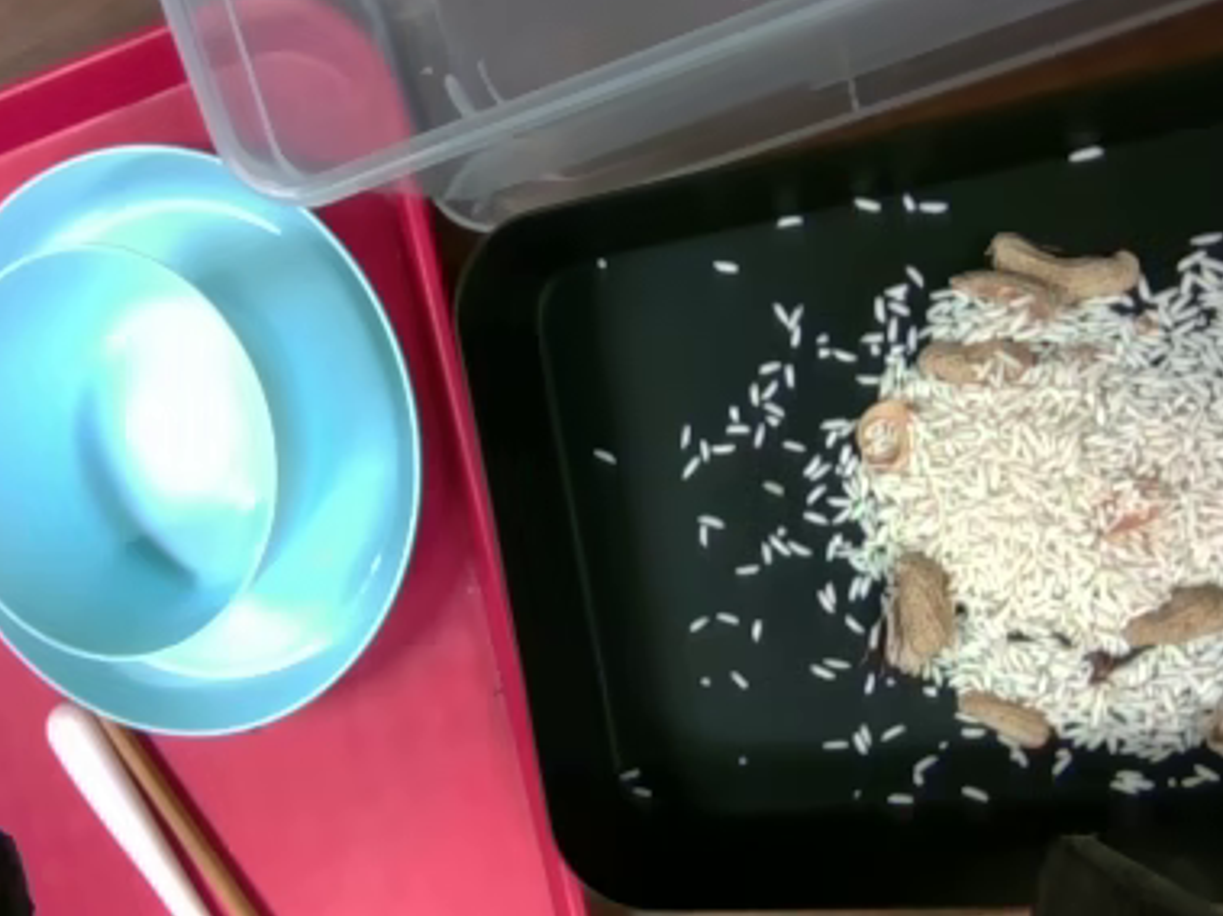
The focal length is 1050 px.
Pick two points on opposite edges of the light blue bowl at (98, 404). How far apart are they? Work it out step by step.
True span ≈ 12.1 cm
Edges: (103, 246), (103, 656)
Span in pixels = 656 - 246 = 410 px
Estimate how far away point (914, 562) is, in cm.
27.4
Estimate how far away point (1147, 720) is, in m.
0.269
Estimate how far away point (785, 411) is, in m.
0.285
